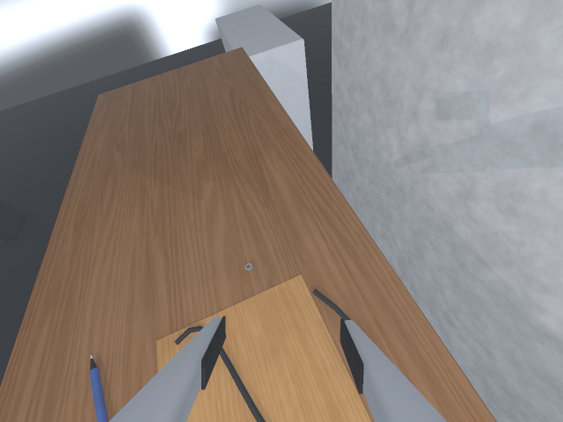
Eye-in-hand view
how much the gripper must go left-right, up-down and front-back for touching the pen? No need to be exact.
216 mm to the left, then 156 mm down, then 128 mm forward

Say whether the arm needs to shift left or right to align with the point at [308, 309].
right

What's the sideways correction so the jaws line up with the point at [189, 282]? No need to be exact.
138 mm to the left

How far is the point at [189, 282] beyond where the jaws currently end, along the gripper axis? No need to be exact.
209 mm

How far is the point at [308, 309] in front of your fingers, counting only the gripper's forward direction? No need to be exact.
158 mm

